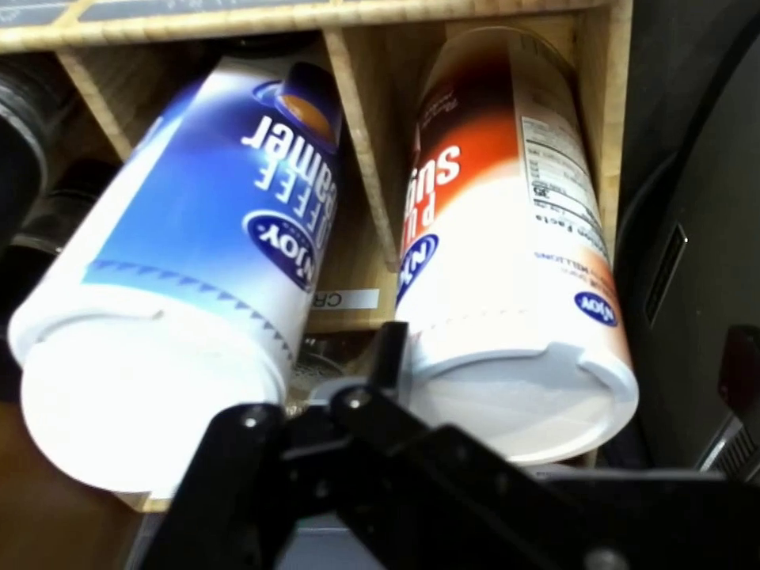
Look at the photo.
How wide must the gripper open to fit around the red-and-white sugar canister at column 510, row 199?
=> 7 centimeters
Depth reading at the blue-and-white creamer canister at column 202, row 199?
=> 18 centimeters
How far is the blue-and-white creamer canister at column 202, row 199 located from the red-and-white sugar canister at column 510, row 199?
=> 9 centimeters
